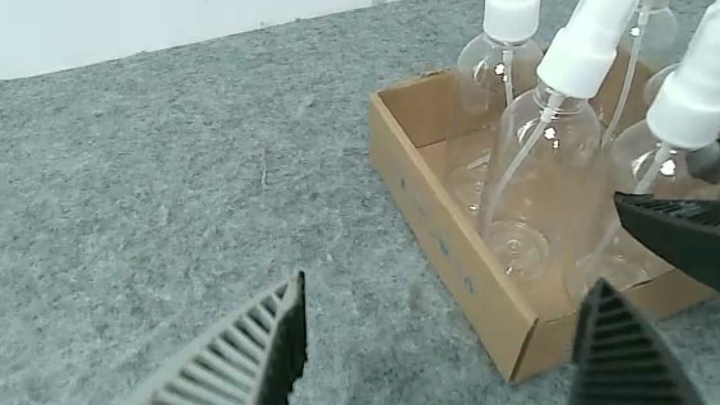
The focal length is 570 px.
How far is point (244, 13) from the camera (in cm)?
48.7
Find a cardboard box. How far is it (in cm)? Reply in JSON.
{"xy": [526, 328], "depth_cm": 22.6}
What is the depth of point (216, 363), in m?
0.096
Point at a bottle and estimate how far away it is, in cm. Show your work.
Position in the image: (549, 134)
Endpoints: (510, 106), (600, 131)
Span in the image = sqrt((600 - 510)**2 + (131 - 106)**2) = 93 px
Physical span ~ 3.9 cm
Distance = focal length * physical span / span in the image = 570 * 3.9 / 93 = 23.9 cm
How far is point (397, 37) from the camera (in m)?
0.455
